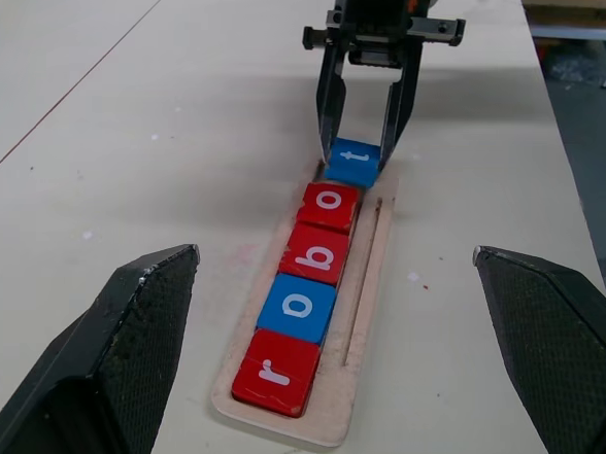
the spot at pixel (360, 238) z distance from camera:
22.4 centimeters
the spot at pixel (598, 431) z distance from camera:
6.1 centimeters
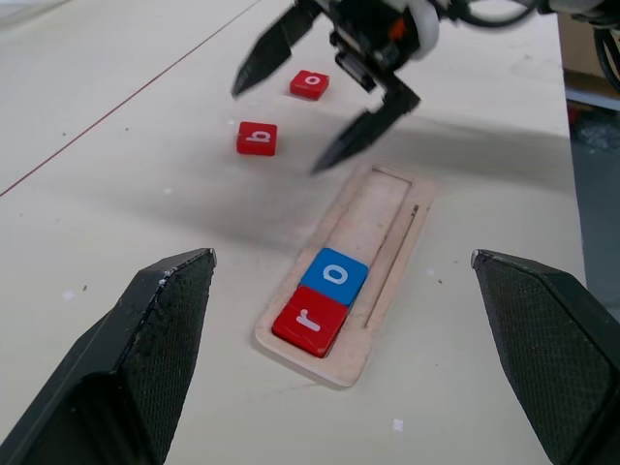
the spot at pixel (269, 57) z distance from camera:
24.9 centimeters
the spot at pixel (418, 305) z distance from camera:
21.8 centimeters
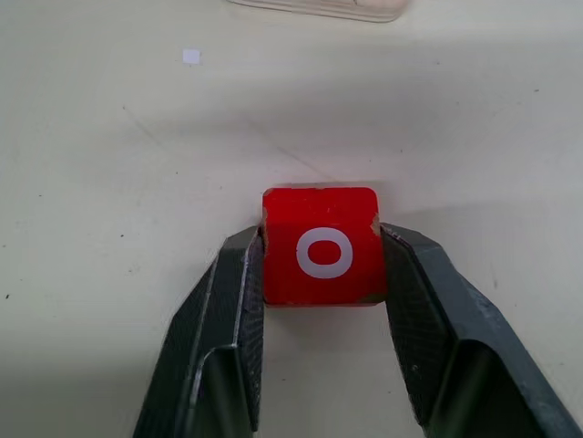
the spot at pixel (82, 236) z distance from camera:
10.3 centimeters
the spot at pixel (206, 229) z distance from camera:
10.8 centimeters
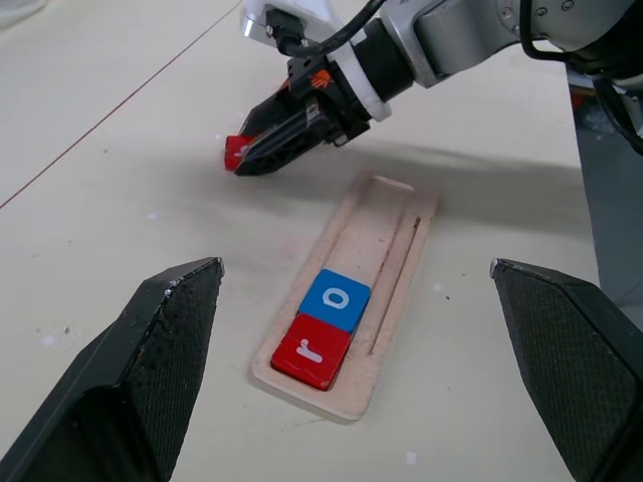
the spot at pixel (396, 429) z distance from camera:
17.8 centimeters
the spot at pixel (348, 434) z distance from camera:
17.7 centimeters
